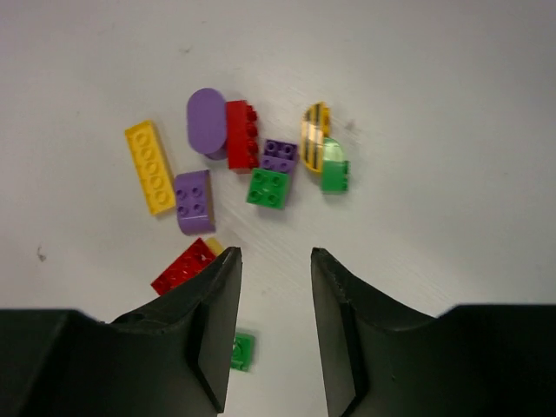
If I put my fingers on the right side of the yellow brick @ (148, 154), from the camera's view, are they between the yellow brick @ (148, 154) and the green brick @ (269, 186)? Yes.
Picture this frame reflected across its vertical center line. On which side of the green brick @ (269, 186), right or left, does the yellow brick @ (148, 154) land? Right.
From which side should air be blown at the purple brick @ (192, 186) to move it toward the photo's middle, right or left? Left.
